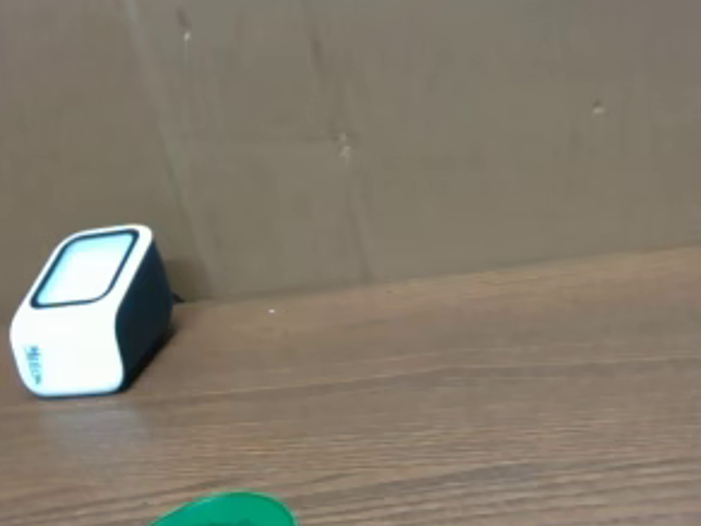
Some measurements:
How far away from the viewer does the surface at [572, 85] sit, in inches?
22.1

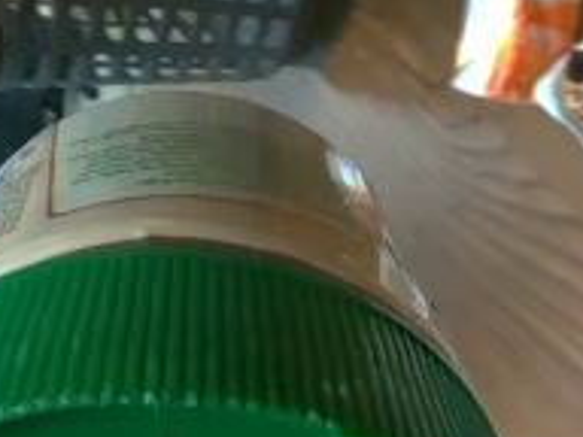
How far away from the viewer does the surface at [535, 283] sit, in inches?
19.9

